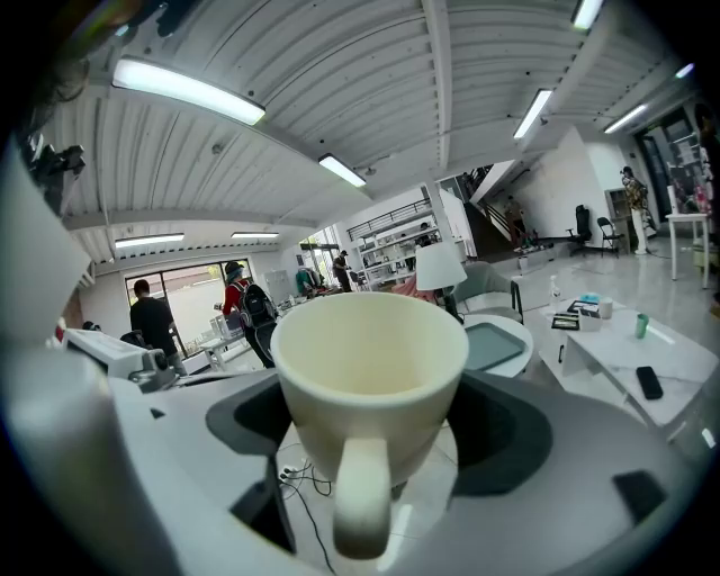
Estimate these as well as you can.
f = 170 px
Q1. Any cream ceramic cup in view?
A1. yes

